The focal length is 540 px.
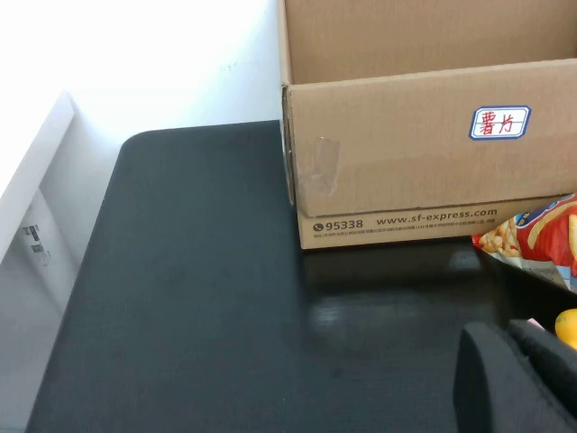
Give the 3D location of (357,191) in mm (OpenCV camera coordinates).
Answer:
(53, -24, 400)

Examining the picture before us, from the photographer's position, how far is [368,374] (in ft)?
1.16

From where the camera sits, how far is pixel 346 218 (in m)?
0.42

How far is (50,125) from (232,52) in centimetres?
19.8

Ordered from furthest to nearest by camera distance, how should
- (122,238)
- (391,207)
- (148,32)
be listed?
(148,32), (122,238), (391,207)

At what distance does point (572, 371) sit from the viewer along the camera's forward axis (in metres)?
0.09

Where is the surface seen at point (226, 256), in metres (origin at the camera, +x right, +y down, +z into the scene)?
(-0.048, 0.027, 0.449)

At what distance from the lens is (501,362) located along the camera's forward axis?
91 millimetres

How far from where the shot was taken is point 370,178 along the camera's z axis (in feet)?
1.28

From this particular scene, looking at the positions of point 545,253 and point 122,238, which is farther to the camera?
point 122,238

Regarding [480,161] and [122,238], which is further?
[122,238]

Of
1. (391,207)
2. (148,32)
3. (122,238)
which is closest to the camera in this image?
(391,207)

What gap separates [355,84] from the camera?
0.34 meters

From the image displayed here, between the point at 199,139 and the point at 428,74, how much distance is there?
1.009 feet

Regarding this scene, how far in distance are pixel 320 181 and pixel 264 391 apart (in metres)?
0.15

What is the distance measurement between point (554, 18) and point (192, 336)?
0.46 metres

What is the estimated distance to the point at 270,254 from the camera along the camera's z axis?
44.5cm

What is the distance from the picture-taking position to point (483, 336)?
0.334ft

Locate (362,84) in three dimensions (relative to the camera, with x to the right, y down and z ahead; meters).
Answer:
(0.049, -0.088, 0.343)

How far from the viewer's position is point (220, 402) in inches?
13.66

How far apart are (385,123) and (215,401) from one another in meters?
0.21

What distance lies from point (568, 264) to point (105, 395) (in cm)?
30.3

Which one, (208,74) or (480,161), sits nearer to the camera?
(480,161)
